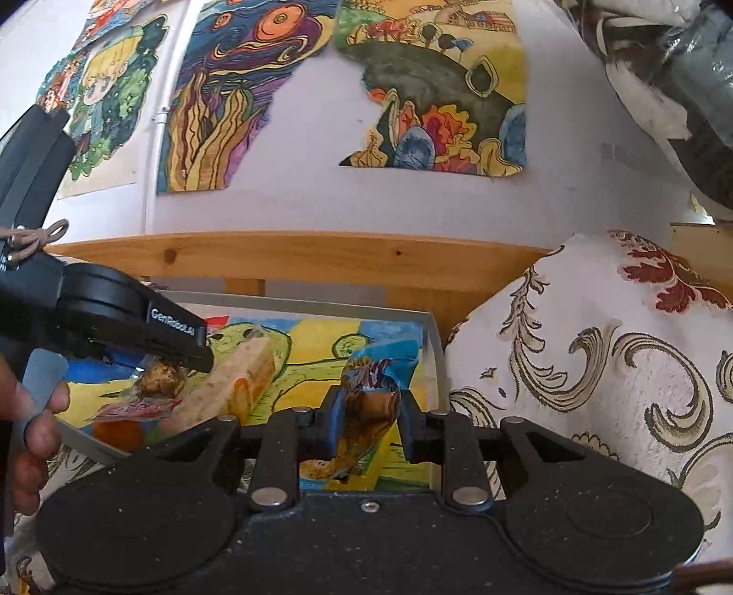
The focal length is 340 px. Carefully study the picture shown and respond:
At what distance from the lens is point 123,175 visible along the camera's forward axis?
430 mm

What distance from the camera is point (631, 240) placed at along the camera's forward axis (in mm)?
223

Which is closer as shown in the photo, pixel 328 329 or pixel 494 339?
pixel 494 339

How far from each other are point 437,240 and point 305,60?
12.84 inches

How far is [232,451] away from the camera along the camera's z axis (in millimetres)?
76

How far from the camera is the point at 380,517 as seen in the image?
0.051 metres

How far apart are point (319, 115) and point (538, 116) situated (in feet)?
0.985

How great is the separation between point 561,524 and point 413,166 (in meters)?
0.425

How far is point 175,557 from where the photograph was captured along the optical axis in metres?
0.035

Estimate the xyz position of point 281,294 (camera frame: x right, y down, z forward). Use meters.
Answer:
(-0.102, -0.023, 0.383)

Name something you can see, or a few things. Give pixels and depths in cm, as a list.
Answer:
- blue snack packet (371, 384): 14.2 cm
- wooden rail (321, 256): 36.7 cm
- patterned cushion (596, 366): 16.4 cm

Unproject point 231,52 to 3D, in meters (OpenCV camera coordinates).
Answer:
(-0.216, -0.407, 0.377)

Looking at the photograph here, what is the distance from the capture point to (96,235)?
457 millimetres

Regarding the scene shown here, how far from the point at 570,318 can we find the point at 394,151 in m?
0.307

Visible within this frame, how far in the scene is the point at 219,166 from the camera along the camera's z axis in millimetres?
420

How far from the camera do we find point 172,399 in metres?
0.191

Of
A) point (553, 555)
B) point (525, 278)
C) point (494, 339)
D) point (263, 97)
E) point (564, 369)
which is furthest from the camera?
point (263, 97)

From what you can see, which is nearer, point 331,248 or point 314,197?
point 331,248
